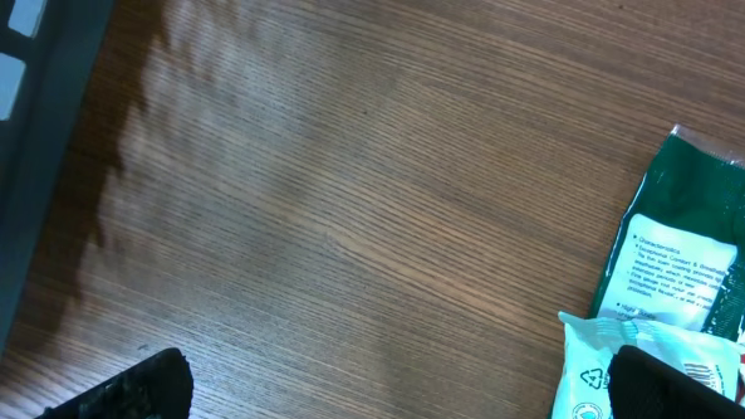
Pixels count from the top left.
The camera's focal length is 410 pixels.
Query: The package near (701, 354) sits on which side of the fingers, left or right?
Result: Right.
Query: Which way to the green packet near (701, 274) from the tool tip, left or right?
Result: Right.
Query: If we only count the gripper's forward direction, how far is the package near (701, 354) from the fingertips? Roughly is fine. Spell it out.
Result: Seven centimetres.
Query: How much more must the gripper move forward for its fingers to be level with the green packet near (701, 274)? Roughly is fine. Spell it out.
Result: Ten centimetres.
